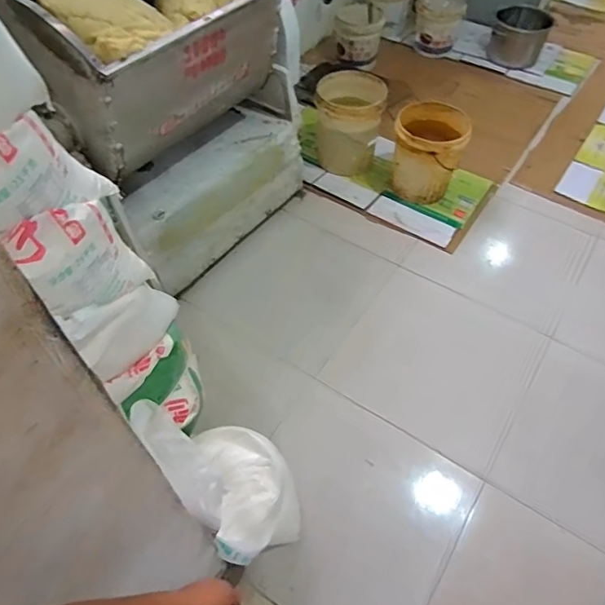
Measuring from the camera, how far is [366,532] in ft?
4.428

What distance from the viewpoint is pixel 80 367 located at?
418mm

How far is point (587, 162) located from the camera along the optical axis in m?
2.265

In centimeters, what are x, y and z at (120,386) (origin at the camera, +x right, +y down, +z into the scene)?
(-43.3, 19.9, 115.7)

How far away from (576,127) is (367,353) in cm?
169.7

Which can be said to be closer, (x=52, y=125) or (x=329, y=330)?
(x=52, y=125)

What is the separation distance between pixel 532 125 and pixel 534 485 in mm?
1860

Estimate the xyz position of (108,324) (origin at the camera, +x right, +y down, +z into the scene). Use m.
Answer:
(-0.415, 0.049, 1.048)

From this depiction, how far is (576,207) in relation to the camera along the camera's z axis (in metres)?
2.147

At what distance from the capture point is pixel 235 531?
115.0 centimetres

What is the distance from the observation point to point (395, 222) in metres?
2.011

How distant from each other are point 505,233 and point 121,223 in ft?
4.736

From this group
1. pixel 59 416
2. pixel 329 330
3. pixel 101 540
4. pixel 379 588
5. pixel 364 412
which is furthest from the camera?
pixel 329 330

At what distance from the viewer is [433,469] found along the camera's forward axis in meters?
1.422

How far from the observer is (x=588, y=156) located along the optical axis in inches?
89.77

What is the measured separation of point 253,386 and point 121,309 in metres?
0.695

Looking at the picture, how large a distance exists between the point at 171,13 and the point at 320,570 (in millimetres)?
1601

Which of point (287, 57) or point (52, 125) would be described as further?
point (287, 57)

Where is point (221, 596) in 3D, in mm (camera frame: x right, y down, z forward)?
(-97, 353, 580)

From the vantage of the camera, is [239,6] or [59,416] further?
[239,6]

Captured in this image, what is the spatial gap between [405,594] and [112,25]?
1638 millimetres

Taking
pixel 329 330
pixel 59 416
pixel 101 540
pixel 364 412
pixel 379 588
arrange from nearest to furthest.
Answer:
pixel 59 416 → pixel 101 540 → pixel 379 588 → pixel 364 412 → pixel 329 330

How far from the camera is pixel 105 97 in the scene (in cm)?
122.6
